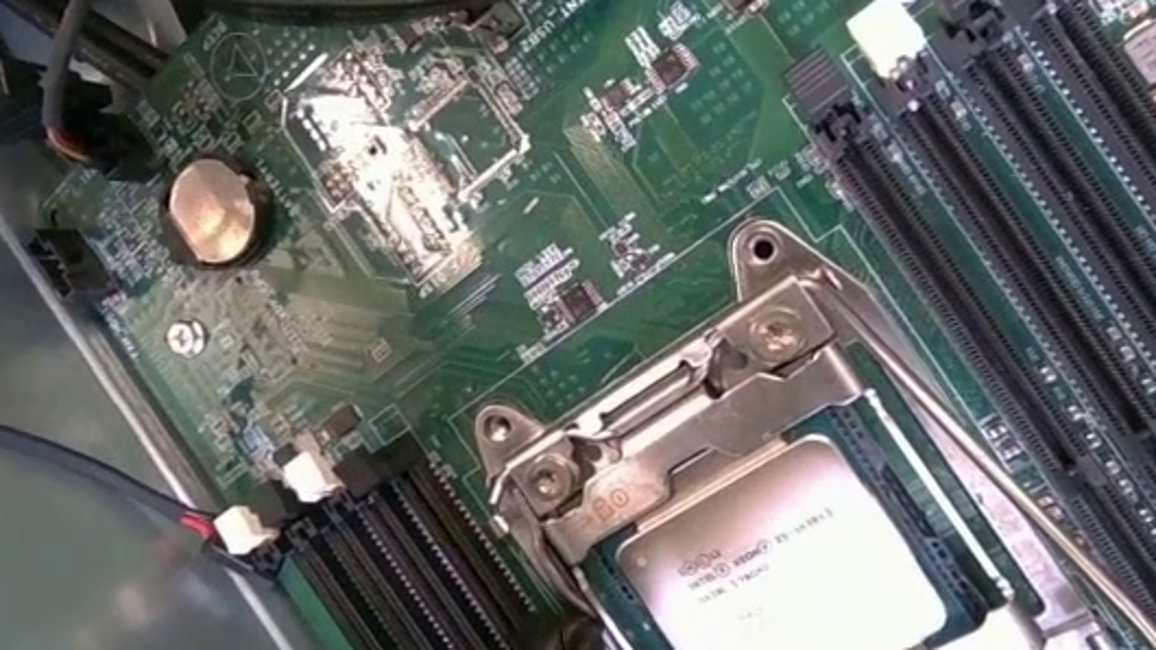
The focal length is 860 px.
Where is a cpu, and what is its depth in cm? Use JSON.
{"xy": [786, 568], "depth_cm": 14.1}
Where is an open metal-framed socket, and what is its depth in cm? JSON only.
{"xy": [651, 411], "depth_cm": 14.5}
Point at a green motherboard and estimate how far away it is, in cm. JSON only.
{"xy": [384, 166], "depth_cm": 15.8}
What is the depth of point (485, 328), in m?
0.158
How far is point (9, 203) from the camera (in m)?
0.182
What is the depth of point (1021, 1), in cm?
11.4
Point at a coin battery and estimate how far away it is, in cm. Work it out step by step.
Location: (214, 210)
Endpoints: (192, 165), (238, 256)
Apparent size = √((238 - 192)² + (256 - 165)²) = 102 px
True size ≈ 2.0 cm
Depth = focal length · true size / apparent size = 860 · 2.0 / 102 = 16.9 cm
